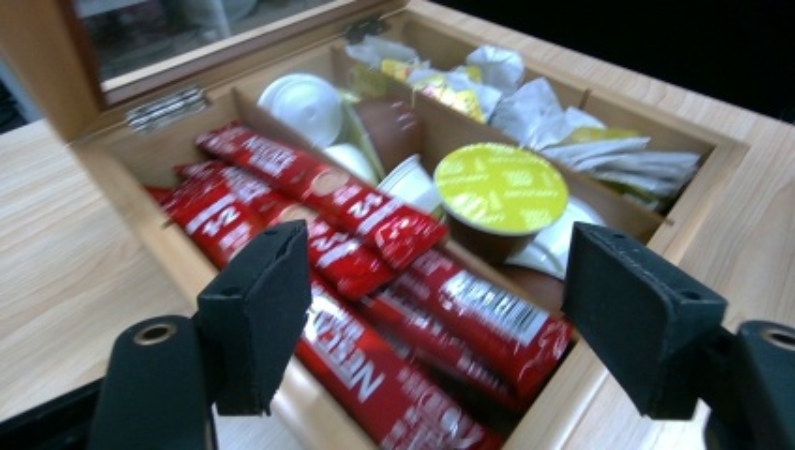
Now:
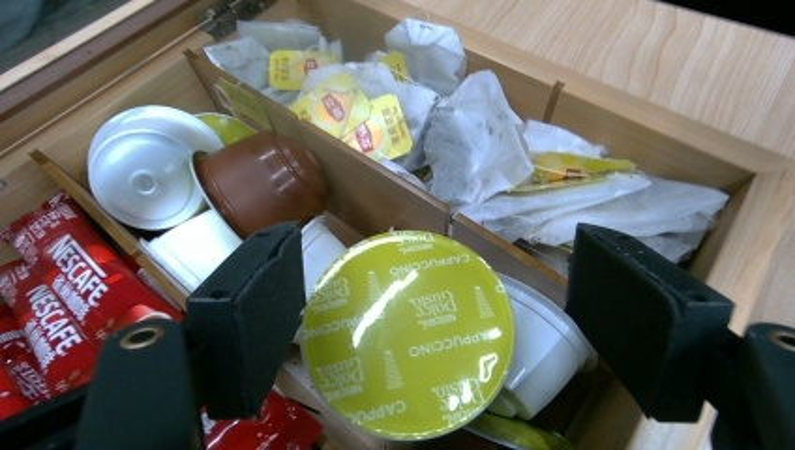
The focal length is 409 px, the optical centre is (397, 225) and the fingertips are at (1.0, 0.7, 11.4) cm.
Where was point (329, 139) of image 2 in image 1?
[436, 102]
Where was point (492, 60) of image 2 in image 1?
[543, 74]
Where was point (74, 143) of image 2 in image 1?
[255, 88]
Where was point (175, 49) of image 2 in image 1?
[325, 44]
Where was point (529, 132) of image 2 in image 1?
[568, 115]
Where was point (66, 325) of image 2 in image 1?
[258, 183]
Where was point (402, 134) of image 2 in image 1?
[478, 114]
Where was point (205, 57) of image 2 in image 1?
[344, 52]
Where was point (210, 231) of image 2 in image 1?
[350, 154]
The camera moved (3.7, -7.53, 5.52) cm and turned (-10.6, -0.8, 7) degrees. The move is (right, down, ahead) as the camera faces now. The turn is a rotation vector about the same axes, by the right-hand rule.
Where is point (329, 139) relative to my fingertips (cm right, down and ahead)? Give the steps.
In image 1: (436, 102)
Lens distortion: small
Corrected for the turn = (436, 102) rotated by (10.6, 0.8, -7) degrees = (424, 9)
Shift in y = 9 - 139 = -130 px
Pixels from centre = 9 - 225 = -216 px
Depth = (focal length * move down - pixels from centre * move ahead) / shift = (409 * (-7.53) - (-216) * 5.52) / (-130) = (-3079.77 - (-1192.32)) / (-130) = -1887.45 / (-130) = 14.5 cm
Right of the camera = (x - centre x) * depth / focal length = (329 - 397) * 14.5 / 409 = -2.4 cm
Down from the camera = (y - centre y) * depth / focal length = (139 - 225) * 14.5 / 409 = -3.0 cm
Offset = (right, down, depth) - fingertips = (-2.4, -3.0, 14.5) - (1.0, 0.7, 11.4) = (-3.4, -3.7, 3.1) cm
Would the fingertips close on that exact spot? no
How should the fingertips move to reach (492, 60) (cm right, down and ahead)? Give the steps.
In image 1: (543, 74)
Lens distortion: small
Corrected for the turn = (543, 74) rotated by (10.6, 0.8, -7) degrees = (538, -40)
Shift in y = -40 - 60 = -100 px
Pixels from centre = -40 - 225 = -265 px
Depth = (focal length * move down - pixels from centre * move ahead) / shift = (409 * (-7.53) - (-265) * 5.52) / (-100) = (-3079.77 - (-1462.8)) / (-100) = -1616.97 / (-100) = 16.2 cm
Right of the camera = (x - centre x) * depth / focal length = (492 - 397) * 16.2 / 409 = 3.8 cm
Down from the camera = (y - centre y) * depth / focal length = (60 - 225) * 16.2 / 409 = -6.5 cm
Offset = (right, down, depth) - fingertips = (3.8, -6.5, 16.2) - (1.0, 0.7, 11.4) = (2.8, -7.2, 4.8) cm
Would the fingertips close on that exact spot? no
